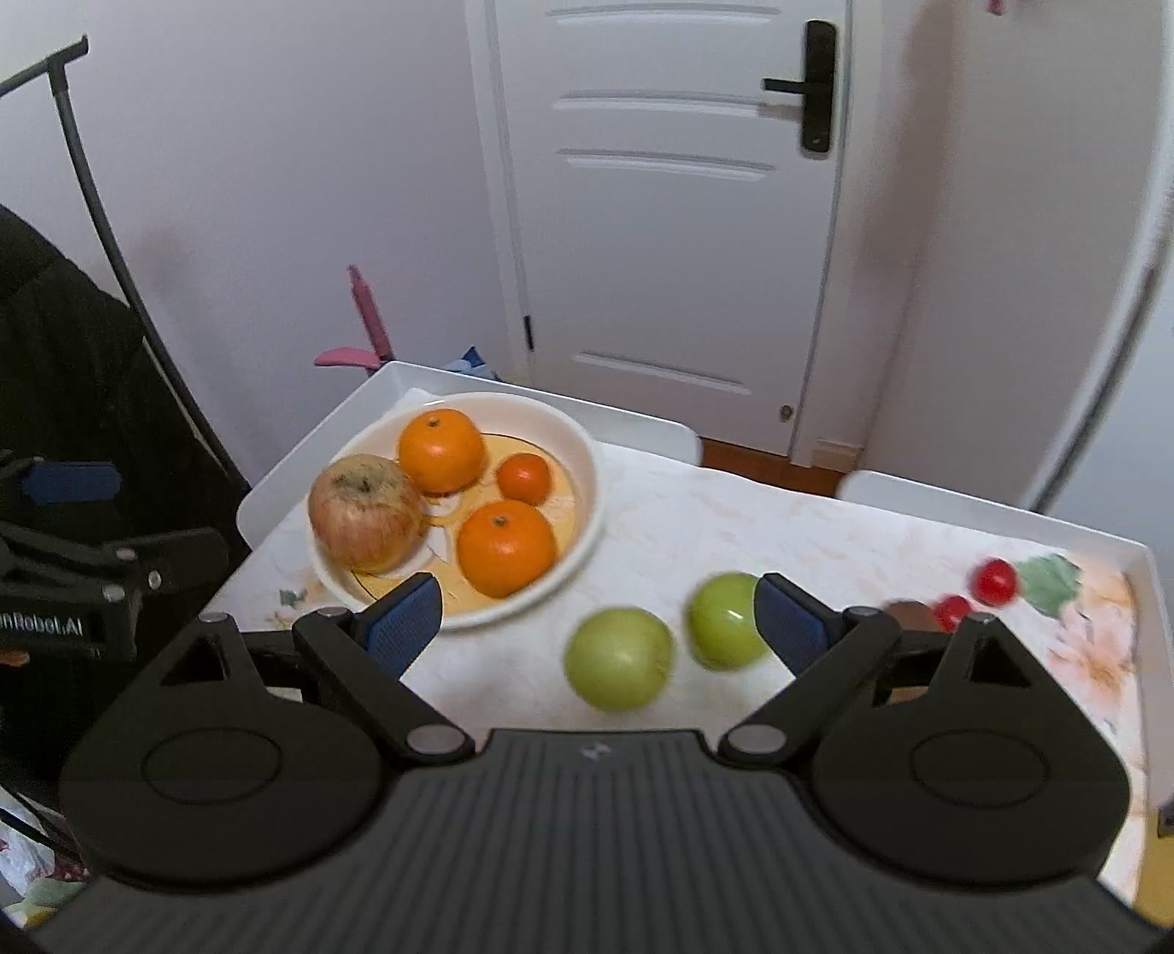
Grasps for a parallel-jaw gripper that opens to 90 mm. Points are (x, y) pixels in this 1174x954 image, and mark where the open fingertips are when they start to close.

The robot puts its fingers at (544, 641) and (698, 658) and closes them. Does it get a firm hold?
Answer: Yes

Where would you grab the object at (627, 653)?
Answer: [[536, 694], [699, 638]]

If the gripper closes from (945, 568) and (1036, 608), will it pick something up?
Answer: Yes

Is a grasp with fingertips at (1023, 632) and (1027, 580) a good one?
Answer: No

